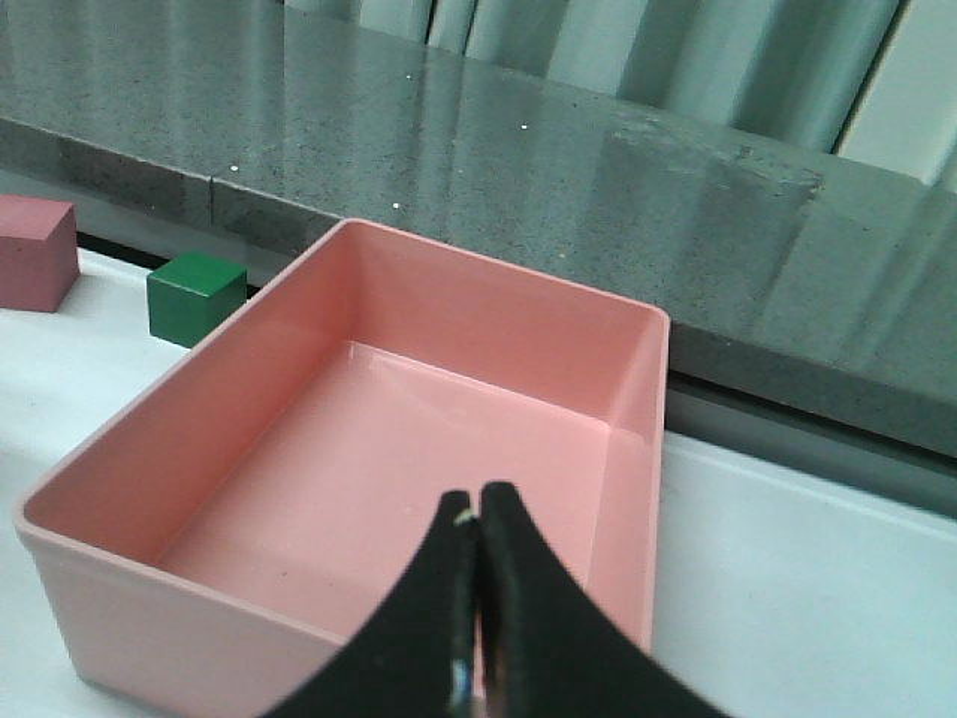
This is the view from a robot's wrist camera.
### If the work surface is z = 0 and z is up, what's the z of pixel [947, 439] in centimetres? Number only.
6.6

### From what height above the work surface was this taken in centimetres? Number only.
33.1

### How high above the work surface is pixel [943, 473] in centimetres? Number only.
3.4

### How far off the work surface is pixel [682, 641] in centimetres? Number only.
0.0

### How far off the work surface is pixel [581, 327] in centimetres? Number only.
7.5

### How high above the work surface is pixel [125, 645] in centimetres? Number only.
4.7

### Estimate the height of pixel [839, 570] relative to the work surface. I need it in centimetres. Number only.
0.0

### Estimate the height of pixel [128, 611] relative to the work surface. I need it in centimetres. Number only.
7.3

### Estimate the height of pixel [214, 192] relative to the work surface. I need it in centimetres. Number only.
8.6

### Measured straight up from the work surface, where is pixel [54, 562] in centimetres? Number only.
8.7

